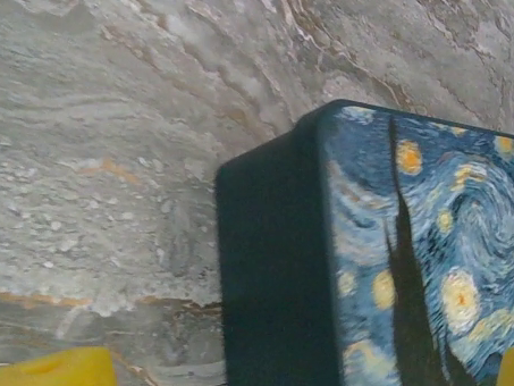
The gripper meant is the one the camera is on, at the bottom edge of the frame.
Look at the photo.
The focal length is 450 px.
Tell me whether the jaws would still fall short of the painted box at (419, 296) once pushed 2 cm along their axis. Yep
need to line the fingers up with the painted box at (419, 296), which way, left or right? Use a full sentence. The side of the gripper that the painted box at (419, 296) is on is the right.
